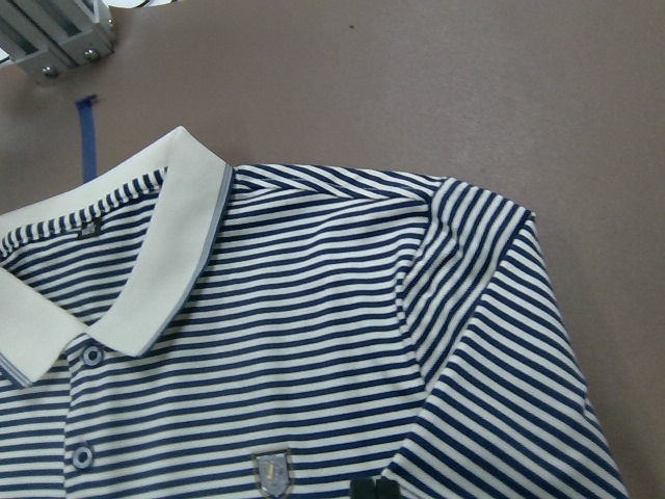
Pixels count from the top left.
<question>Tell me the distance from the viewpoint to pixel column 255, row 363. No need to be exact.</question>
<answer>24 centimeters.</answer>
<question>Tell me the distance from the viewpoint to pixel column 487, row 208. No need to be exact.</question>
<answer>23 centimeters.</answer>
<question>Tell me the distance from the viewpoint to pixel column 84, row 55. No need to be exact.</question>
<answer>33 centimeters.</answer>
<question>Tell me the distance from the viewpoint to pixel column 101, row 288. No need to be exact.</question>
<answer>27 centimeters.</answer>
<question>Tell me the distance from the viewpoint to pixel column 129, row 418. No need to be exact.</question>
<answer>24 centimeters.</answer>
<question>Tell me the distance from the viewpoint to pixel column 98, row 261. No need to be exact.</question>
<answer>27 centimeters.</answer>
